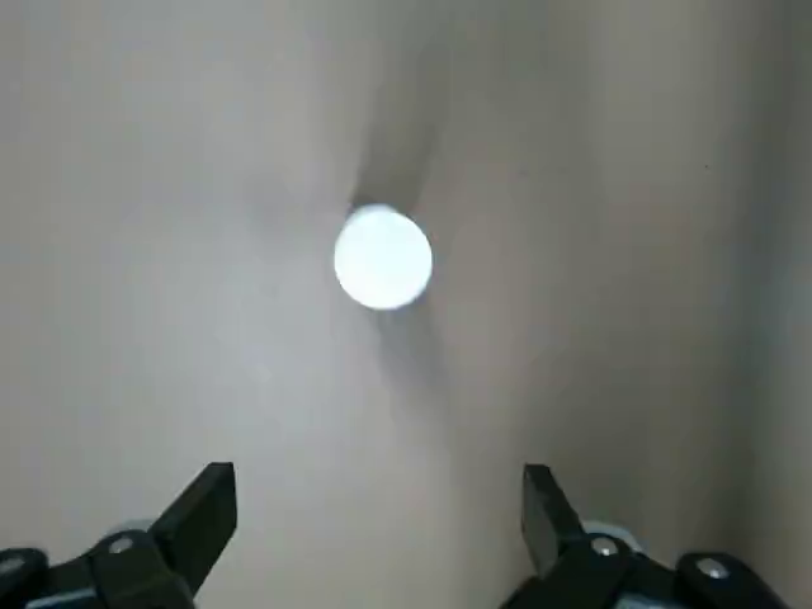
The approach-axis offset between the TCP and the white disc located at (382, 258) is 15.5 centimetres.
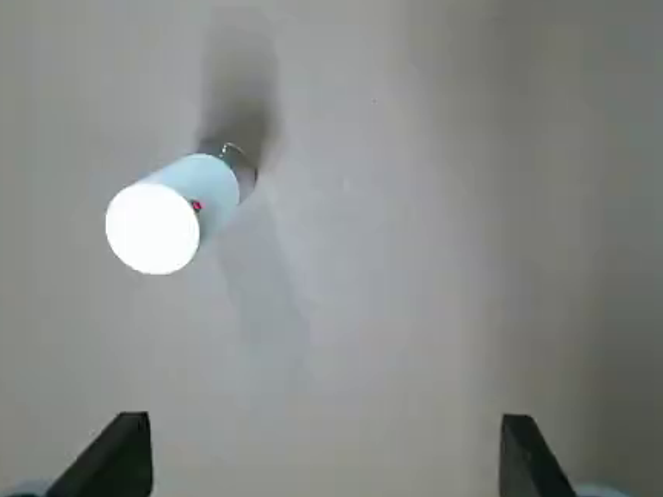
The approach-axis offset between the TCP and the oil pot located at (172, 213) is 21.0 centimetres.
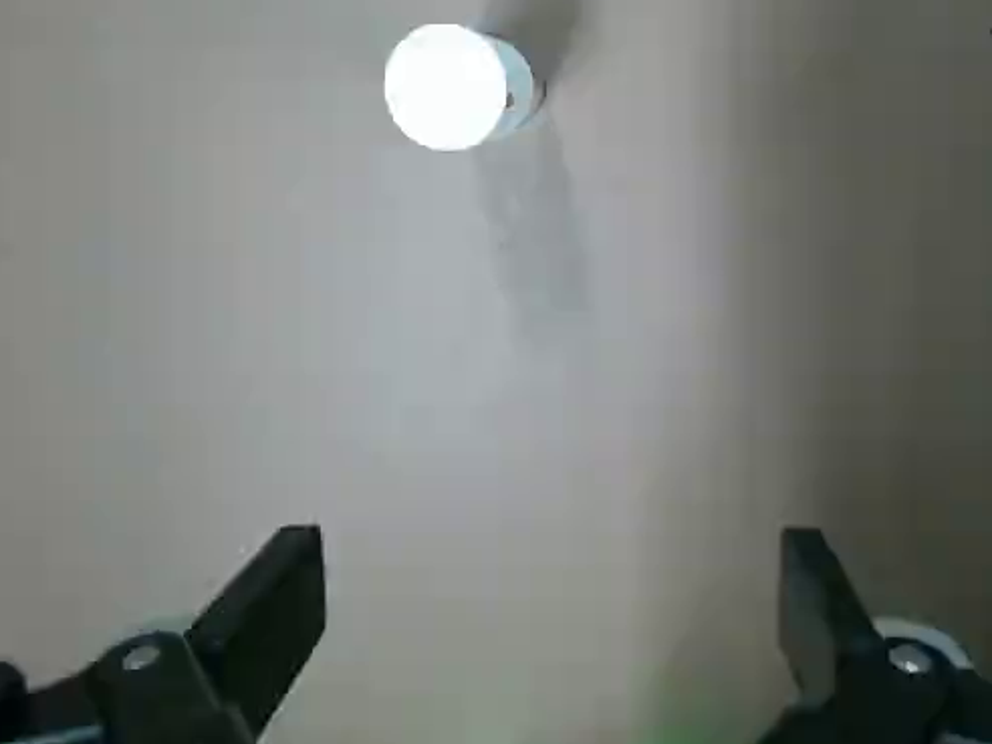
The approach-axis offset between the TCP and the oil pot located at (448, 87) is 23.7 centimetres.
